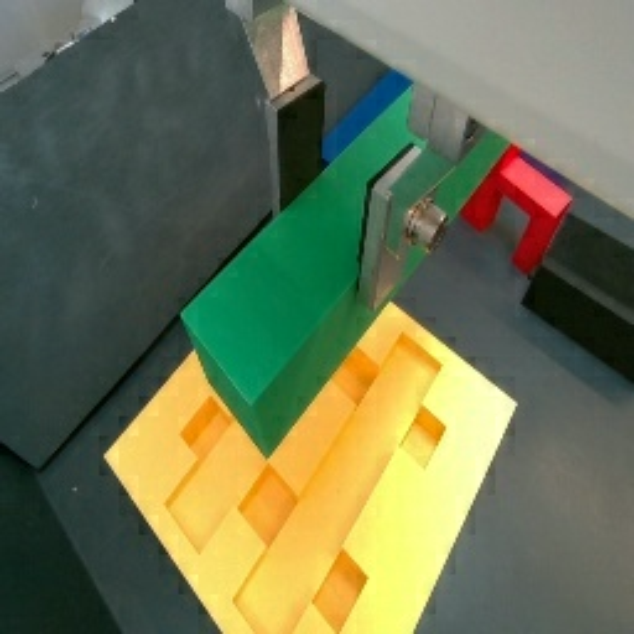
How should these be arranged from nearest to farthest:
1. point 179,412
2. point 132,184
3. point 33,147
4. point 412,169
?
1. point 412,169
2. point 179,412
3. point 33,147
4. point 132,184

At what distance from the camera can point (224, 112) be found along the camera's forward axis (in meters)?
0.428

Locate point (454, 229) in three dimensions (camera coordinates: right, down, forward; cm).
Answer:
(16.9, -7.9, 45.1)

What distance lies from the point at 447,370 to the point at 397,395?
0.043m

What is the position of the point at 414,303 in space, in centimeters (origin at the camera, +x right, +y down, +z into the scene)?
(11.1, -1.3, 41.0)

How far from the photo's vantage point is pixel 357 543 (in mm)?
265

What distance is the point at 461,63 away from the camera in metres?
0.058

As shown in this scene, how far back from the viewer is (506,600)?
11.47 inches

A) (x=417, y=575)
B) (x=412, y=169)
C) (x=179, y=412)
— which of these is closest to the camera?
(x=412, y=169)

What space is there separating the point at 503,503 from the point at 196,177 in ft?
1.235

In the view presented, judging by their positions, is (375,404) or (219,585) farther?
(375,404)

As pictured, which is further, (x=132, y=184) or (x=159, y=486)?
(x=132, y=184)

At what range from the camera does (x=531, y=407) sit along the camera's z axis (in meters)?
0.355

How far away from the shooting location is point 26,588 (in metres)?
0.251

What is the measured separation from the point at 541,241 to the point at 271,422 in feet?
1.196

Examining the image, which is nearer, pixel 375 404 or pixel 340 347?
pixel 340 347

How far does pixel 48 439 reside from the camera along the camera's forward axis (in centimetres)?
34.8

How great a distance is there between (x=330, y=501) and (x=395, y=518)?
47 mm

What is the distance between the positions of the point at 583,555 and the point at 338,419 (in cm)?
20.9

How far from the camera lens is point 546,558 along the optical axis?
0.991 feet

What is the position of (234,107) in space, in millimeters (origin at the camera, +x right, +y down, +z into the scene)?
(-85, -179, 434)

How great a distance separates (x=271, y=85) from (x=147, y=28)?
13.11 inches

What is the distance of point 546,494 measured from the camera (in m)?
0.322
